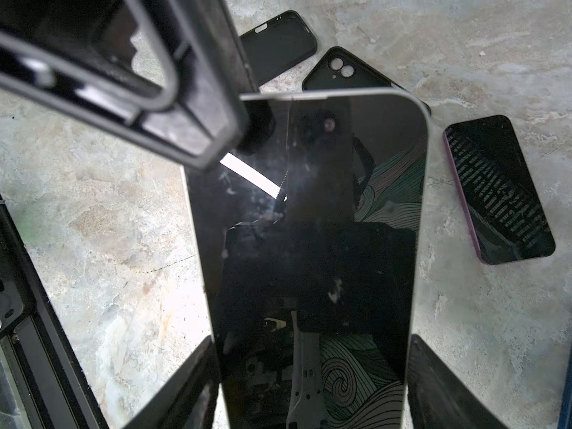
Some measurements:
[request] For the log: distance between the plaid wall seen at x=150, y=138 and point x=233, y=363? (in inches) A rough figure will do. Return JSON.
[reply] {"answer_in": null}
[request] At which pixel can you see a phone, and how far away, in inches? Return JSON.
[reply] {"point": [311, 222], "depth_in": 3}
